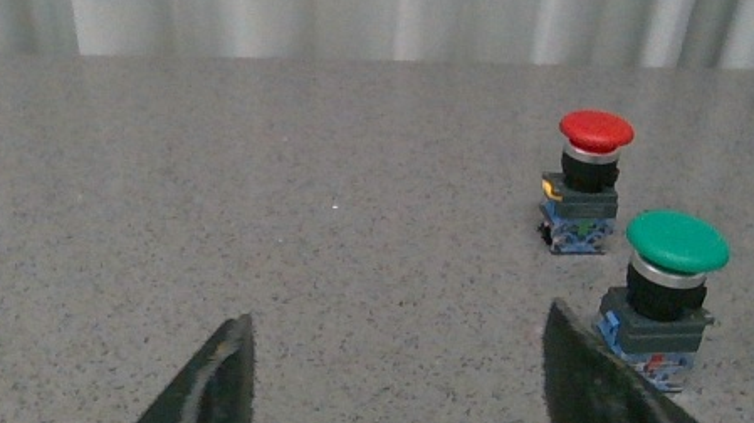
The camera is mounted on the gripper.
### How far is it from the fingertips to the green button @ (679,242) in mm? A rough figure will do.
212 mm

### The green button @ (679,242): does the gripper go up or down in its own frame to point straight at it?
down

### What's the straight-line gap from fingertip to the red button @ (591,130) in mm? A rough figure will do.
289 mm

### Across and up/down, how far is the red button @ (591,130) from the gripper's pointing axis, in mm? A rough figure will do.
132 mm right, 80 mm down

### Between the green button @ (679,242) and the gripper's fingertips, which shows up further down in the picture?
the gripper's fingertips

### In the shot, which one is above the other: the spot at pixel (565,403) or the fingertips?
the fingertips

